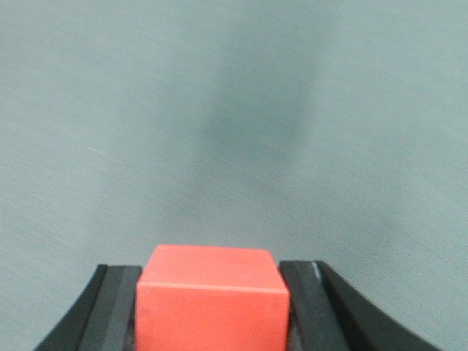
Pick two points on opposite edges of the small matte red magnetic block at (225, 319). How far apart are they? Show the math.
Physical span ≈ 3.5 cm
Edge pixels: (136, 319), (288, 319)
Span in pixels = 288 - 136 = 152 px
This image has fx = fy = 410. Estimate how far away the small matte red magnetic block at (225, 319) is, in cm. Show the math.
Distance from the camera = focal length · physical span / span in pixels = 410 · 3.5 / 152 = 9.4 cm
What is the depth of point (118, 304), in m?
0.094
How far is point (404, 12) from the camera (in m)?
0.261
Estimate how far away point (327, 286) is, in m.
0.099
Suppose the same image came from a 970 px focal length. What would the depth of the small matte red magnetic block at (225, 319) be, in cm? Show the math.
Distance from the camera = focal length · physical span / span in pixels = 970 · 3.5 / 152 = 22.3 cm
